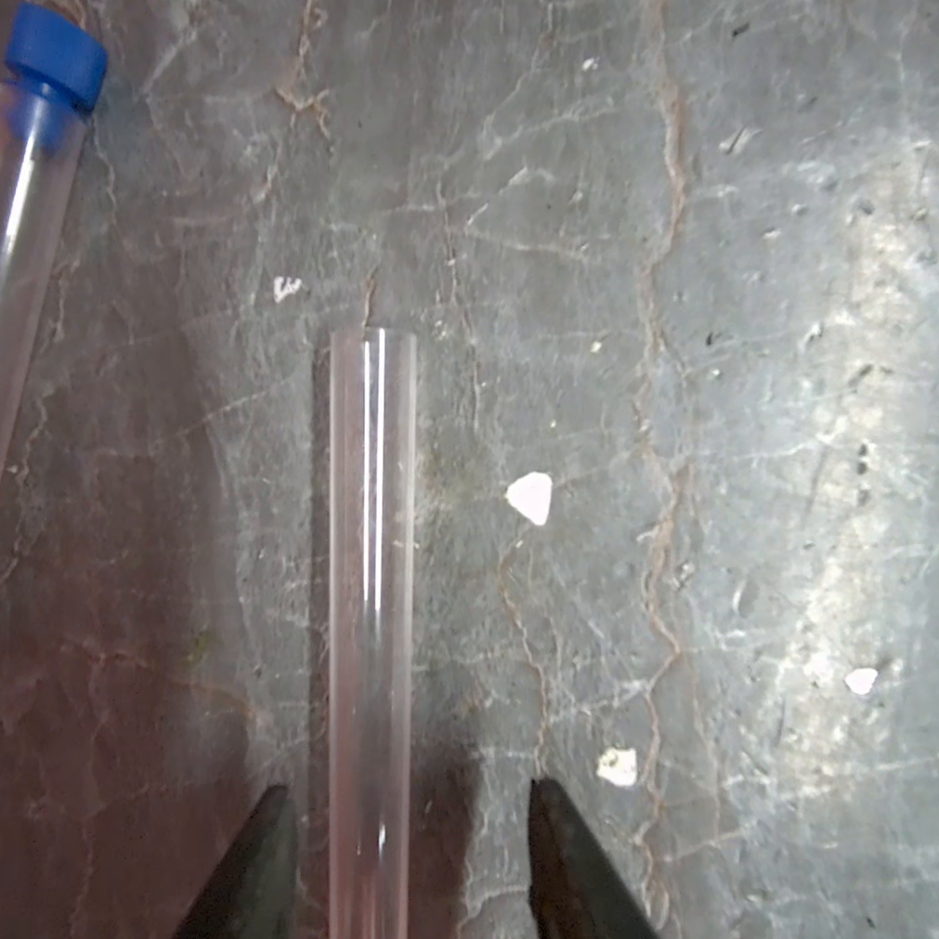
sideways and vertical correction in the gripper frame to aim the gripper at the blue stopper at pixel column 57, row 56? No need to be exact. Left 7 cm and up 10 cm.
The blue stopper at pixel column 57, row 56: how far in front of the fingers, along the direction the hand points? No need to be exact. Approx. 7 cm.
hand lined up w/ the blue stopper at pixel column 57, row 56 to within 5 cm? No.
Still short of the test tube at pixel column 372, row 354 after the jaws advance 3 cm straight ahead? Yes.
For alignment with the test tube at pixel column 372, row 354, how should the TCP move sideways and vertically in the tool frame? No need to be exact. Left 1 cm and up 5 cm.
